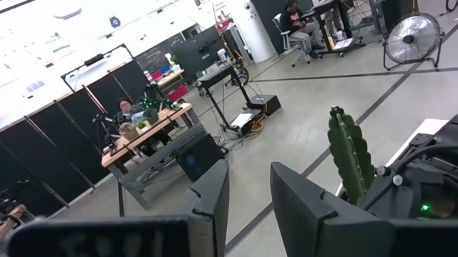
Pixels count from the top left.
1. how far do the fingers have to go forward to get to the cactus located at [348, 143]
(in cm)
Approx. 30.7 centimetres.
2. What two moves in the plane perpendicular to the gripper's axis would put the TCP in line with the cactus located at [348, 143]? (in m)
Right: 0.212 metres, down: 0.117 metres.
